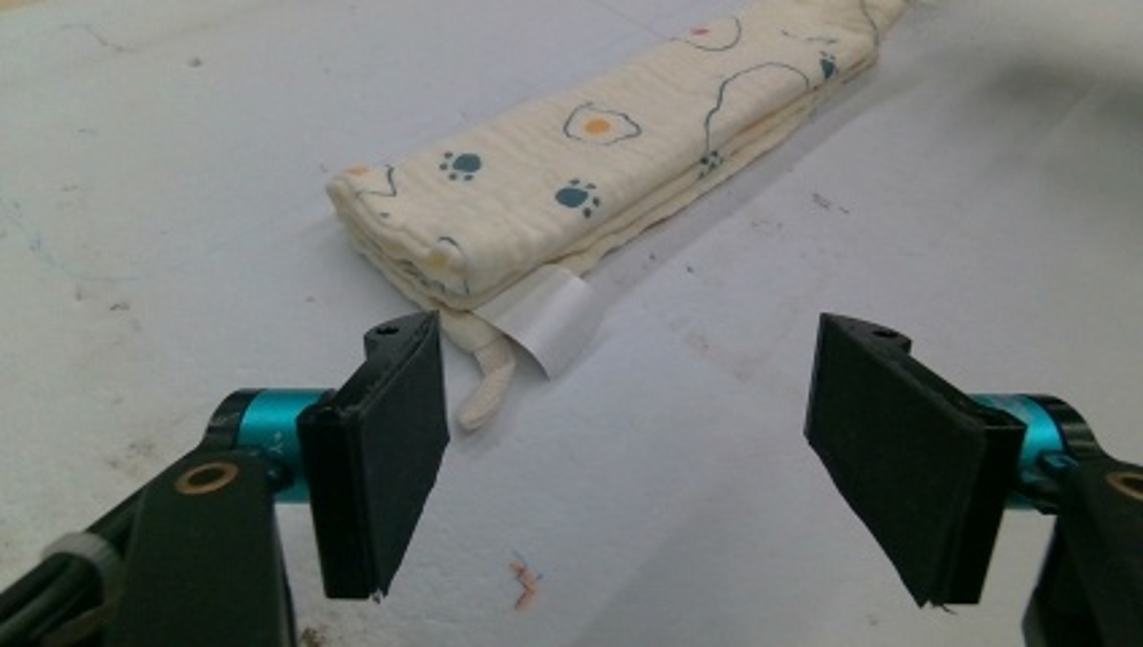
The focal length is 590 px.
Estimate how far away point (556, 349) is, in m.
0.18
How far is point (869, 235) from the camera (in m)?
0.23
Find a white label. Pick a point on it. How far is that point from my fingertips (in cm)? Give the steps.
Where the fingertips would meet: pixel (621, 362), depth ≈ 11.4 cm
White label: pixel (551, 322), depth ≈ 18.0 cm
Ahead = object depth - fingertip depth = 18.0 - 11.4 = 6.6 cm
Right of the fingertips ≈ -1.6 cm
Down from the fingertips ≈ -0.8 cm
Total distance = √(ahead² + right² + down²) = √(6.6² + (-1.6)² + (-0.8)²) = 6.8 cm
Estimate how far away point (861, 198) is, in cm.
24.7
